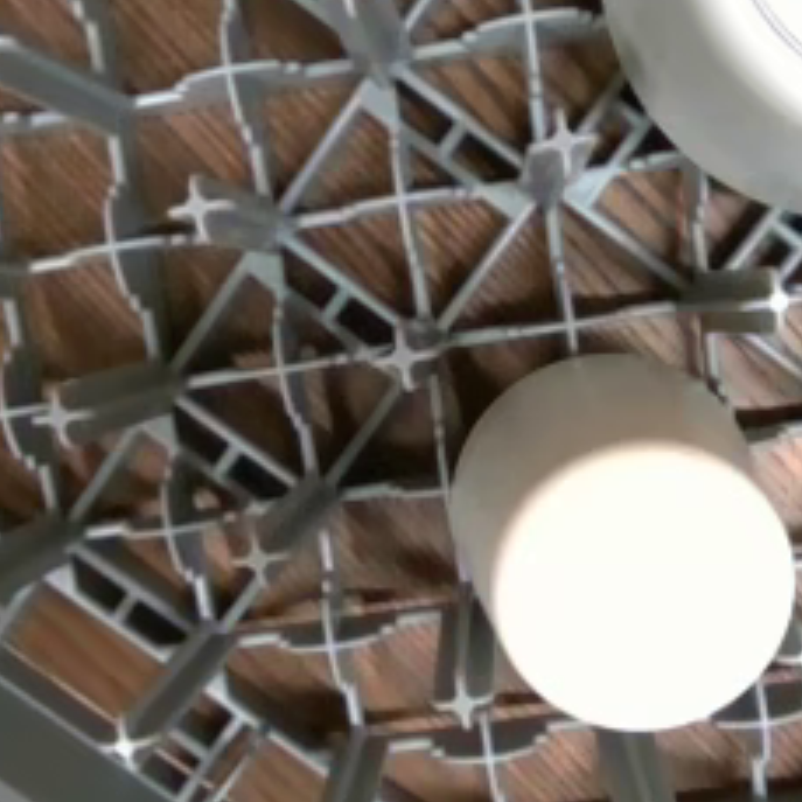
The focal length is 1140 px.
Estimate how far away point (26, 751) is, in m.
0.310
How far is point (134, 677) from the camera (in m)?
0.340
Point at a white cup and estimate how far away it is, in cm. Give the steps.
Pixel: (618, 534)
Opposite edges: (486, 603), (755, 485)
Size in pixels = √((755 - 486)² + (603 - 485)²) = 294 px
Actual size ≈ 5.5 cm
Distance = focal length · actual size / size in pixels = 1140 · 5.5 / 294 = 21.3 cm
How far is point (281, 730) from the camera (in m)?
0.335
